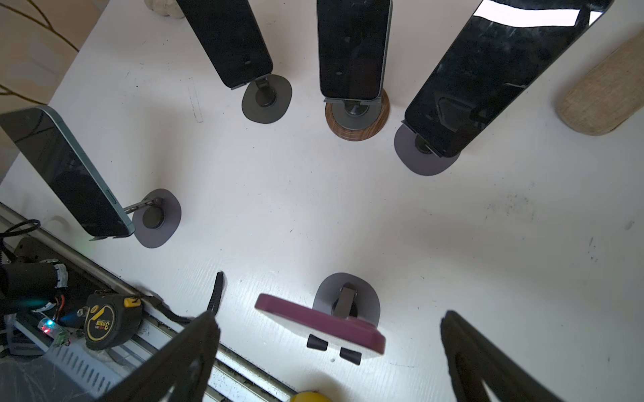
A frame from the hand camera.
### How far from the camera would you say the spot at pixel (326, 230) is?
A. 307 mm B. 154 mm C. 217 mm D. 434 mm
A.

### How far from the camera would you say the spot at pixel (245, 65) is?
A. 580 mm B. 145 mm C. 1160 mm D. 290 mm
D.

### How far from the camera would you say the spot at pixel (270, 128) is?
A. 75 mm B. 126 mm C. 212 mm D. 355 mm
D.

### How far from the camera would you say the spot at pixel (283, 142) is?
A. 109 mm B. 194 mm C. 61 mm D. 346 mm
D.

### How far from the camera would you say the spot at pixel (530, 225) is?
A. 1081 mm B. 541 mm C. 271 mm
C.

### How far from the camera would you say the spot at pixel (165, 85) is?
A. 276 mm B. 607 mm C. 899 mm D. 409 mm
D.

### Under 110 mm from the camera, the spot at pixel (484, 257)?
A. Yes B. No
B.

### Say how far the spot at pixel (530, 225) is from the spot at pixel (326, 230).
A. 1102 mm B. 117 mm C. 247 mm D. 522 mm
C.

